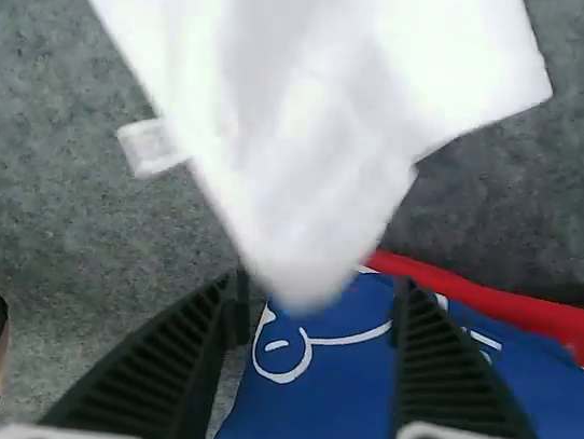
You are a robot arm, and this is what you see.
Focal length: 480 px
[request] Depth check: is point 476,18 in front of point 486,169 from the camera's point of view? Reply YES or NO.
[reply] YES
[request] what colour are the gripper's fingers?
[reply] the gripper's fingers are black.
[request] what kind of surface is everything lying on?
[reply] a grey, carpet-like surface
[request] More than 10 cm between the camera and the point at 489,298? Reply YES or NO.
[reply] YES
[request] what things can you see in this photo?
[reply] there's a white cloth, a blue cloth with white line markings, something red beside it, and two dark gripper fingers.
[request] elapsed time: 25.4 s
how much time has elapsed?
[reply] 25.4 seconds have elapsed.
